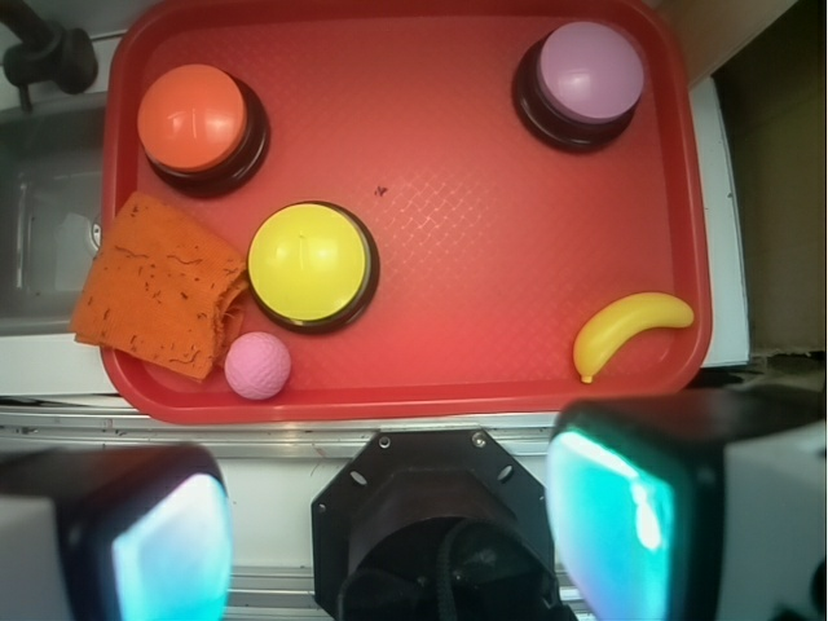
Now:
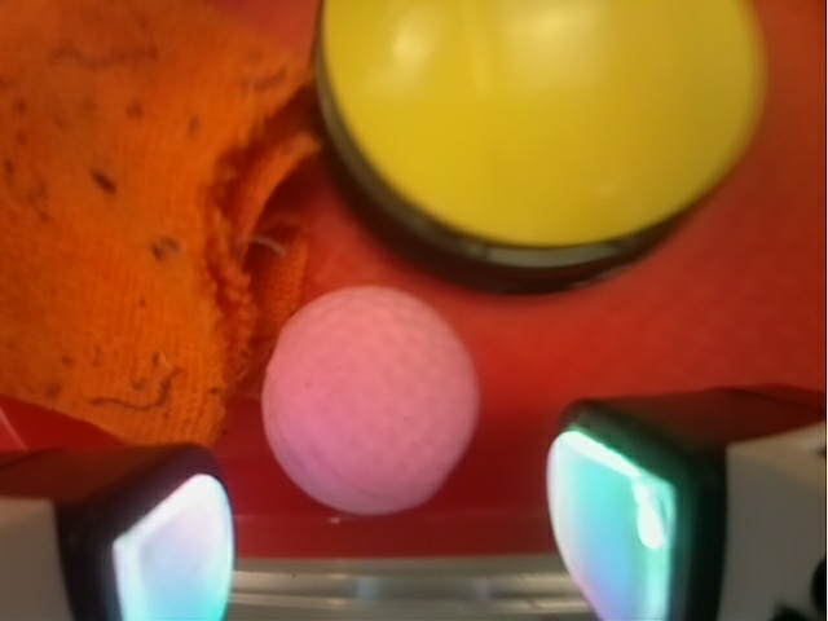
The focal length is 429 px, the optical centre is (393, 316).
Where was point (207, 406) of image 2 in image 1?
[207, 363]
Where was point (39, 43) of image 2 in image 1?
[161, 248]
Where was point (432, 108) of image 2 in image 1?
[276, 284]
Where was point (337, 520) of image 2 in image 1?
[246, 404]
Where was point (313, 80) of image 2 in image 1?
[247, 268]
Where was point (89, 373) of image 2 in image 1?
[169, 351]
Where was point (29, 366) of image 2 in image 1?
[147, 348]
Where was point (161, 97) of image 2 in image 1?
[203, 274]
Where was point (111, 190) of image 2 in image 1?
[186, 298]
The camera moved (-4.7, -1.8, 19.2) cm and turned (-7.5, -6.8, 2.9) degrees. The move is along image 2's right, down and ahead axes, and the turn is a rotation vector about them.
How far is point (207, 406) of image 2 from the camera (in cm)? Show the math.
In image 1: (207, 363)
Lens distortion: small
Corrected for the turn = (207, 363) rotated by (7.5, 6.8, -2.9) degrees = (267, 313)
Shift in y = 313 - 406 = -93 px
Pixels from centre = 313 - 316 = -3 px
Depth = (focal length · move down - pixels from centre · move ahead) / shift = (429 · (-1.8) - (-3) · 19.2) / (-93) = (-772.2 - (-57.6)) / (-93) = -714.6 / (-93) = 7.7 cm
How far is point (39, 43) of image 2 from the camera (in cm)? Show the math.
In image 1: (161, 248)
Lens distortion: too large to triangulate
Depth ≈ 6.9 cm
